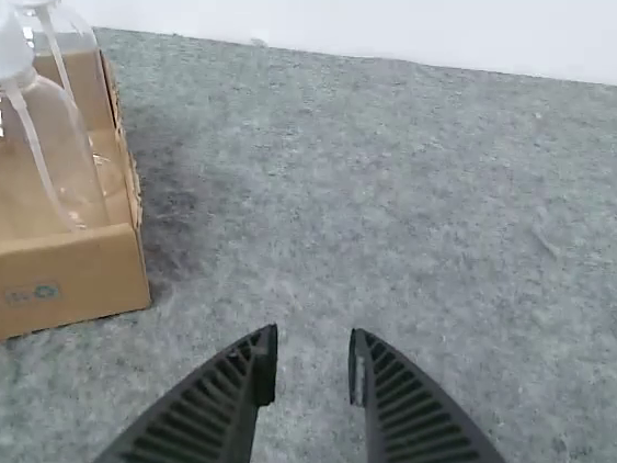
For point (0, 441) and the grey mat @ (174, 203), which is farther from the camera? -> The grey mat @ (174, 203).
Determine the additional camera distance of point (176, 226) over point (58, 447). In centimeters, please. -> Around 8.1 cm.
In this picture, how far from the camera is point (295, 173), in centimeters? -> Around 31.4 cm.
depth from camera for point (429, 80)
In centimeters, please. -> Around 40.5 cm.
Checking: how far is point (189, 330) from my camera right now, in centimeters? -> Around 23.4 cm.
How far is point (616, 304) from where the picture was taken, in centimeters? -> Around 26.6 cm.
